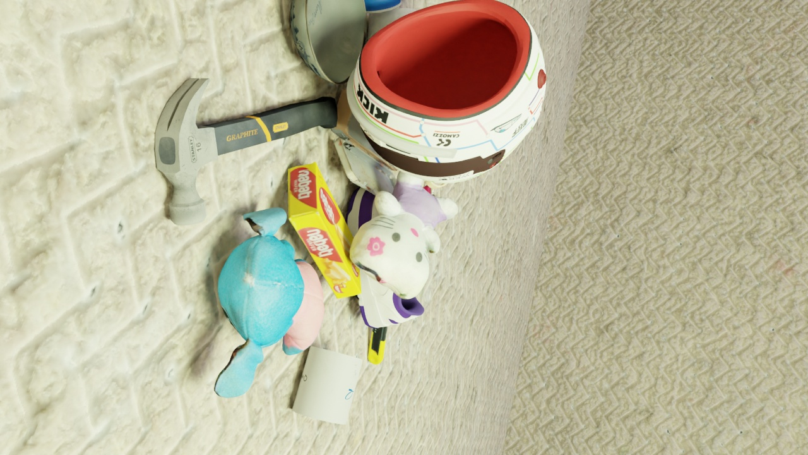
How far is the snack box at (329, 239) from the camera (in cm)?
81.5
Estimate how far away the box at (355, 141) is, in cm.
93.5
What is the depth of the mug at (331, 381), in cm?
89.1
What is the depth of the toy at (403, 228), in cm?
88.1
